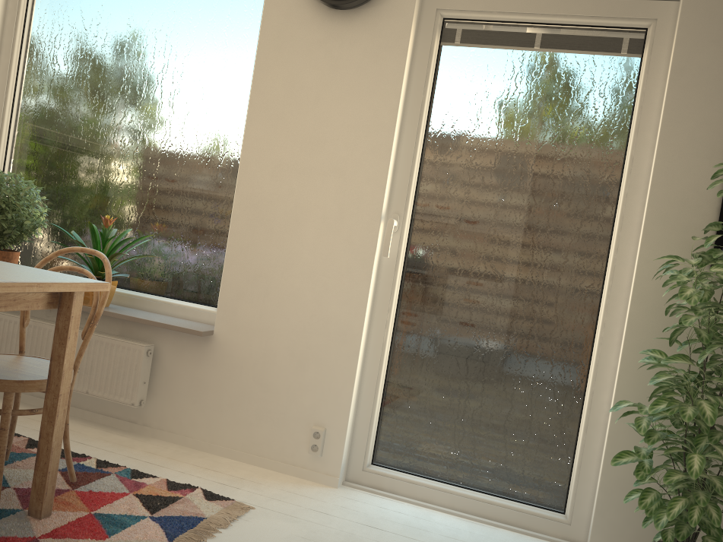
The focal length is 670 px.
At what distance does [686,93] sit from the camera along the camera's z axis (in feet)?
7.84

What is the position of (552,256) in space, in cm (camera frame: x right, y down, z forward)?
(75, -6, 263)

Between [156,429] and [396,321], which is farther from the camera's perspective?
[156,429]

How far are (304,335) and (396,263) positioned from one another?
0.49 meters

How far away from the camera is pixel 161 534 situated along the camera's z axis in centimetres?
210

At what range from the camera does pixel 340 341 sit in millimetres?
2770

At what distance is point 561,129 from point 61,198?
244 centimetres

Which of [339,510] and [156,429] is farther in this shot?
[156,429]

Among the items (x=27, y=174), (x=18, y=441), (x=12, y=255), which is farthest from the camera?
(x=27, y=174)

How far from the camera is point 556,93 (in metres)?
2.64

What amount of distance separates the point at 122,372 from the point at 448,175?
165cm

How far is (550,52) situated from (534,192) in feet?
1.83

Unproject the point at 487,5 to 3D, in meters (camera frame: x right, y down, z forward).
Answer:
(0.51, -1.06, 2.69)

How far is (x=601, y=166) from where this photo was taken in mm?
2582

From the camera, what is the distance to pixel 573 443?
260 cm

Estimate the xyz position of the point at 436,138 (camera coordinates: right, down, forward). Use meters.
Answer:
(0.31, -0.55, 2.78)

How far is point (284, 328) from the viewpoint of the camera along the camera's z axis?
2.85 m

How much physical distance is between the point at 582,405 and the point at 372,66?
62.3 inches

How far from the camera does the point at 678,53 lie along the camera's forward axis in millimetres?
2400

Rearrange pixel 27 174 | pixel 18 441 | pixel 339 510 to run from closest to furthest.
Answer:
pixel 339 510 < pixel 18 441 < pixel 27 174

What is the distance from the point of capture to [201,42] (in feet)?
10.5

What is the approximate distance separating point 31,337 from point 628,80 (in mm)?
2798

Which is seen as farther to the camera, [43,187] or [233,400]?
[43,187]
